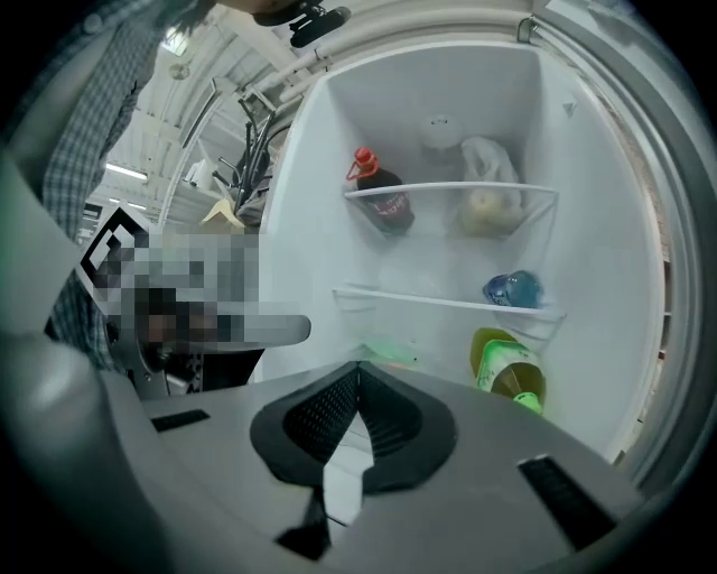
- distance from camera to the red-capped dark bottle at <381, 197> (centimeters): 33.4
- the point at <324, 343> z-depth (centimeters): 31.6
- dist the red-capped dark bottle at <381, 197> to the white bag at <490, 209> (centimeters): 24.3
- depth at the point at <406, 257> (centimeters): 53.6
